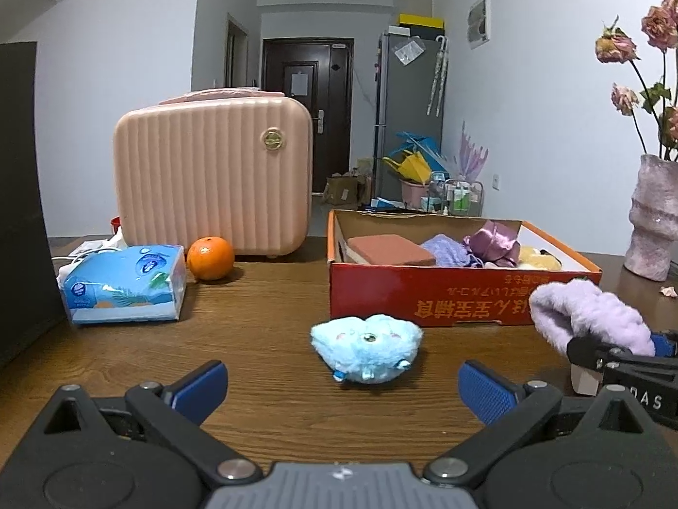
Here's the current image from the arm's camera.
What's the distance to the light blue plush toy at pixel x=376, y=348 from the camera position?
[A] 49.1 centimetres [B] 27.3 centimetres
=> B
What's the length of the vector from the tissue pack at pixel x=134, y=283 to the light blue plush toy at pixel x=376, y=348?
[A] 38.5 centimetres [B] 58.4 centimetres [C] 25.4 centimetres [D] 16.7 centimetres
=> C
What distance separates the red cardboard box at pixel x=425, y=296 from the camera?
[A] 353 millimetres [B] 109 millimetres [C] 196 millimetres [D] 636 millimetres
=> A
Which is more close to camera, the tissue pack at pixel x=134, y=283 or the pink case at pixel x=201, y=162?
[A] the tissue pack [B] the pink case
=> A
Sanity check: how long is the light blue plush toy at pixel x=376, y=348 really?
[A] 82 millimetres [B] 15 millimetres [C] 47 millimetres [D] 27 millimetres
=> A
